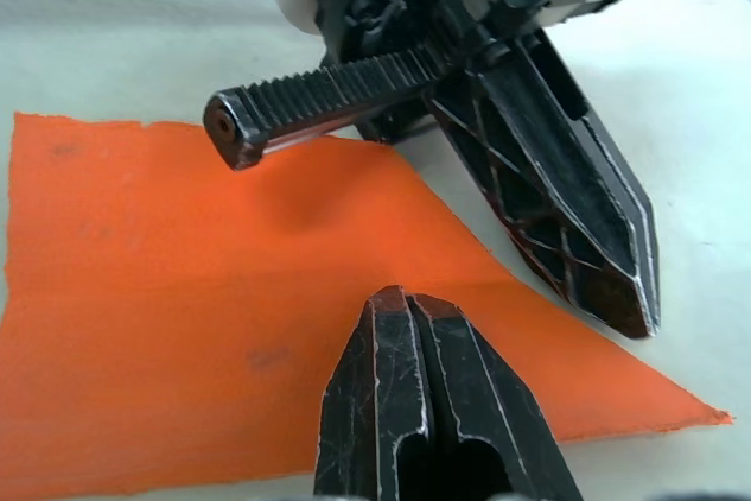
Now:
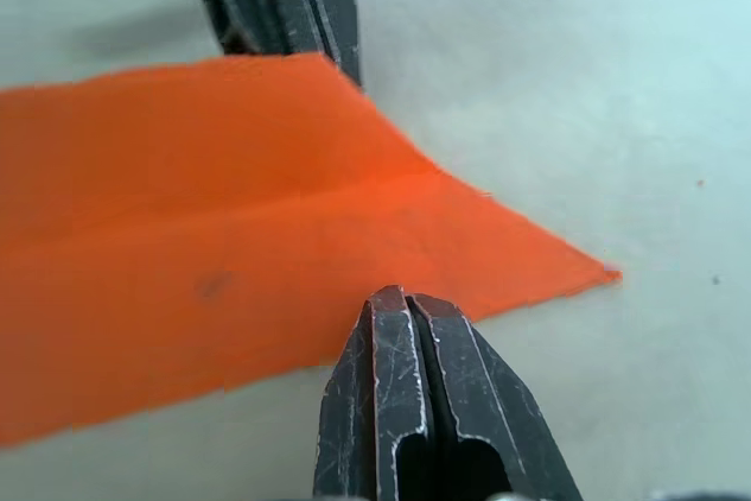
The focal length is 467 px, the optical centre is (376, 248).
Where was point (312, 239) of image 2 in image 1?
hidden
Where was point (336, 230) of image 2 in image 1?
hidden
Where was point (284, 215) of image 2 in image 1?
hidden
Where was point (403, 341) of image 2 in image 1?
on the gripper
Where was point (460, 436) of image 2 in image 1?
on the gripper
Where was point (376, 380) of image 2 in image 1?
on the gripper
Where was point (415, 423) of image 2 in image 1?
on the gripper
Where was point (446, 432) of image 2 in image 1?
on the gripper
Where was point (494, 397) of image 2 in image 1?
on the gripper
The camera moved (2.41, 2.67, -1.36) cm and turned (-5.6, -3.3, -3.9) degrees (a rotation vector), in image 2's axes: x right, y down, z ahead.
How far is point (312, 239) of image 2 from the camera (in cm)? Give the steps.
Same point in image 1: hidden, so can't triangulate
Depth ≈ 10.8 cm
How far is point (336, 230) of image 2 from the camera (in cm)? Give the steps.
Same point in image 1: hidden, so can't triangulate
Depth ≈ 10.9 cm
